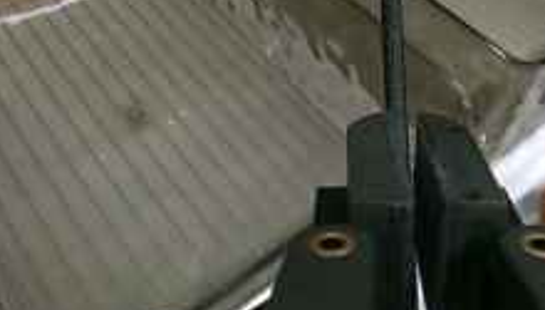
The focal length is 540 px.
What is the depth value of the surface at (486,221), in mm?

74 mm

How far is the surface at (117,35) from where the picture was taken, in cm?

30.6 cm

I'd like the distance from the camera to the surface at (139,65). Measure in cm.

29.3 cm

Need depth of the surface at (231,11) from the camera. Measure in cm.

30.3 cm

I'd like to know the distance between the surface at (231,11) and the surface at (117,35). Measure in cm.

6.3 cm

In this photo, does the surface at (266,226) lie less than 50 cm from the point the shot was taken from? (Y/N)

Y

